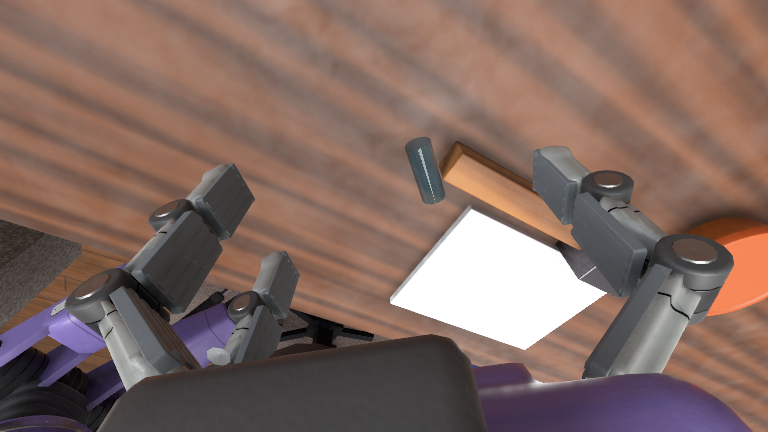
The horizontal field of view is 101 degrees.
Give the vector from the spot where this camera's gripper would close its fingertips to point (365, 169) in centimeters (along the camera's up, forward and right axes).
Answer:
(3.4, 13.5, -2.2)

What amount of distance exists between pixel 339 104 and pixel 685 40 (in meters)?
0.257

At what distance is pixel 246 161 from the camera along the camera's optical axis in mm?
283

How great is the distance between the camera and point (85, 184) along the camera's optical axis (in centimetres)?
29.4

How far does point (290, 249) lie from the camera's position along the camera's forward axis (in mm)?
345

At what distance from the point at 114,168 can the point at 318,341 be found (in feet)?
4.125

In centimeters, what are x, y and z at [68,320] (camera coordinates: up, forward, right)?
(-18.4, 56.1, -55.6)

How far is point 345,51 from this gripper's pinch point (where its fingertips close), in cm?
14.0

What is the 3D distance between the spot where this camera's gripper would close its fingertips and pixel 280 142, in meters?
0.161

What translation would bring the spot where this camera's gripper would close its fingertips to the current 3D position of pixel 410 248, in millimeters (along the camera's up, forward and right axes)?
(-44, 193, 24)

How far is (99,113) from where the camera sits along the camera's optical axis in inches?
10.08

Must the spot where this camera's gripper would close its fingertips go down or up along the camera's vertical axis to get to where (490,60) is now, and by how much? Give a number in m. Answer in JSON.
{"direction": "up", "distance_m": 0.107}

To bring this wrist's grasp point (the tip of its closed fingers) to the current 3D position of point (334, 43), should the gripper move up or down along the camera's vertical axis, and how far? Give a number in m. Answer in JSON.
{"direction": "up", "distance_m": 0.115}

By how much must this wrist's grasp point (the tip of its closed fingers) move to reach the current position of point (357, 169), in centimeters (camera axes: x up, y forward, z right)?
(3.4, 13.5, -2.9)

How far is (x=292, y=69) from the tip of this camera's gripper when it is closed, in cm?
15.1

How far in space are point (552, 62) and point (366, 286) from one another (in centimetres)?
28.6

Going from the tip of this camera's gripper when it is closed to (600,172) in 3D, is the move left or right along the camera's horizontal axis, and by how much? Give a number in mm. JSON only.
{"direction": "right", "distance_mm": 72}

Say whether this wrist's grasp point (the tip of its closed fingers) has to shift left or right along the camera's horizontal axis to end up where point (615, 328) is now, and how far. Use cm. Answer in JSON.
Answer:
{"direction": "right", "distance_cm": 4.7}

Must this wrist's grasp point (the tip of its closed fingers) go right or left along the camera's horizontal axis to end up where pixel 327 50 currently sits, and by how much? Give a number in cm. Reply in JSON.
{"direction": "left", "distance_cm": 4.6}

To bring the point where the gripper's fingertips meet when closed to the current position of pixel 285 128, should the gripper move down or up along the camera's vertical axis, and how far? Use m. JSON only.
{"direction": "up", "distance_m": 0.065}
